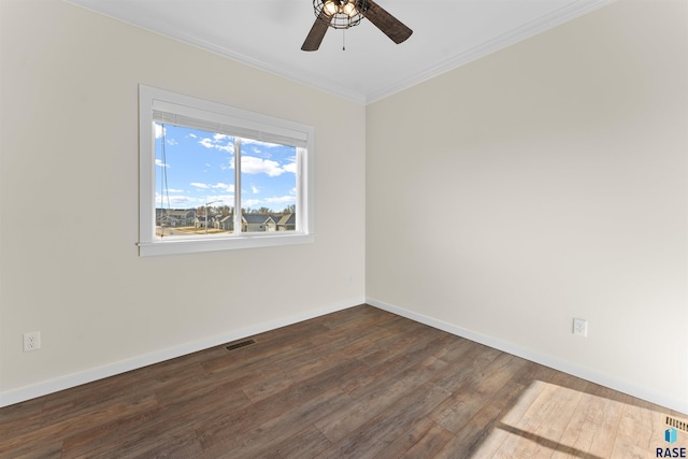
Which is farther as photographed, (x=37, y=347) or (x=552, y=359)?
(x=552, y=359)

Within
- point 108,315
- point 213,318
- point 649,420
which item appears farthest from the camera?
point 213,318

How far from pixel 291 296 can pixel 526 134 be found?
2711 millimetres

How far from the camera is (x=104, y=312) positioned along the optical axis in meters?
2.17

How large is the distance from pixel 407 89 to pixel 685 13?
2.08 metres

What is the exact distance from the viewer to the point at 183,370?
2.29 metres

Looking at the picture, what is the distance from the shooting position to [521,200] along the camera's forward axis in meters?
2.47

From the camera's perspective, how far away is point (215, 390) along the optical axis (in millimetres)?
2037

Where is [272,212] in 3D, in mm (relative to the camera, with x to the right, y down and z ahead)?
(-780, -188, 3186)

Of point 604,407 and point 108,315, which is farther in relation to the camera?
point 108,315

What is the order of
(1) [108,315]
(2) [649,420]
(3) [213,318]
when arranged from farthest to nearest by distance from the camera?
(3) [213,318]
(1) [108,315]
(2) [649,420]

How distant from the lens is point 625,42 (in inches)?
76.7

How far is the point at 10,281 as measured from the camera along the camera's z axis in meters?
1.86

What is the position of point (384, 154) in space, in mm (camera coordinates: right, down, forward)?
(505, -943, 3660)

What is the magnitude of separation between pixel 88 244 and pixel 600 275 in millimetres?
3681

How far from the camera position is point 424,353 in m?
2.58

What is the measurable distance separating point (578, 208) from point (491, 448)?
1.76 metres

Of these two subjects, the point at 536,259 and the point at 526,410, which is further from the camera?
the point at 536,259

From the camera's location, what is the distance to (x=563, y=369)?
225cm

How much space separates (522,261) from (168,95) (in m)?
3.27

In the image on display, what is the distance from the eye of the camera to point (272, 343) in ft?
9.06

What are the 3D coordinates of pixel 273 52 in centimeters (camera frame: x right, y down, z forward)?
(-67, -168, 277)

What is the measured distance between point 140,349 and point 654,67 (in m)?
4.14
